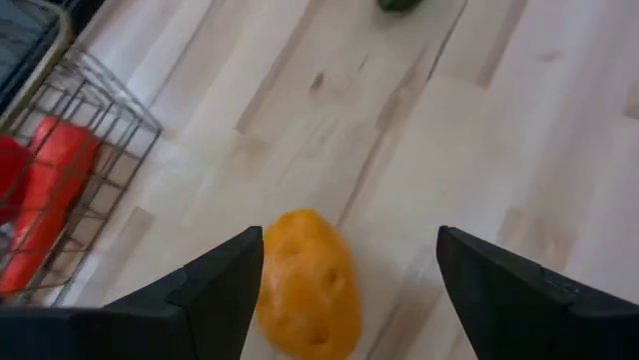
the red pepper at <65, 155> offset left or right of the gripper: left by 22.2 centimeters
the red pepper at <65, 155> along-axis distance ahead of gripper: 15.7 centimeters
